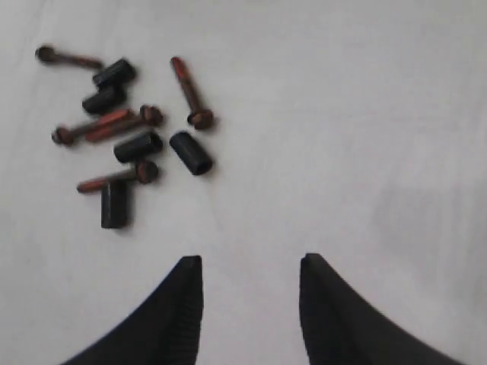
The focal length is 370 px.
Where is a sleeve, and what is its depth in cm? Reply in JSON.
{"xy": [191, 152], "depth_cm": 26.8}
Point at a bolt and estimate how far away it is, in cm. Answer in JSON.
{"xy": [189, 91], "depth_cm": 28.9}
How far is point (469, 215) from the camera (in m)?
0.21
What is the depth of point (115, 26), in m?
0.35
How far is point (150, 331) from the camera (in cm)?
7.7
